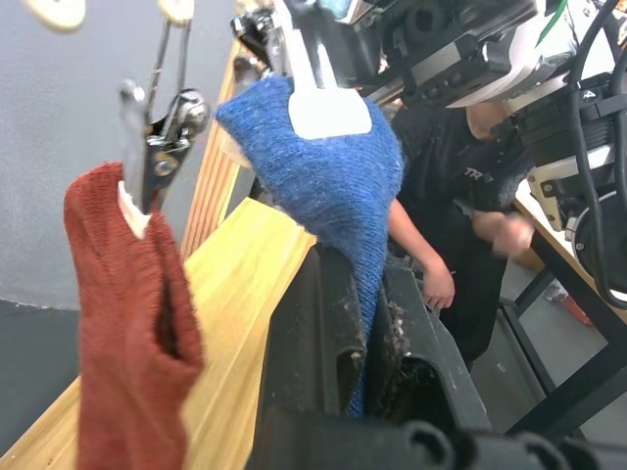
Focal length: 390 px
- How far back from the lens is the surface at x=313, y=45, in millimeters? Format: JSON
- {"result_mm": 108}
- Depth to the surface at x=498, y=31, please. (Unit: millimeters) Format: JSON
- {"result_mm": 128}
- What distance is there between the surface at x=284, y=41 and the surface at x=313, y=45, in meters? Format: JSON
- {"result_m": 0.008}
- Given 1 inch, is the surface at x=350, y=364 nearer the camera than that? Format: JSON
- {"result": false}
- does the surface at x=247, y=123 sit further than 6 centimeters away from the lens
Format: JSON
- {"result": true}
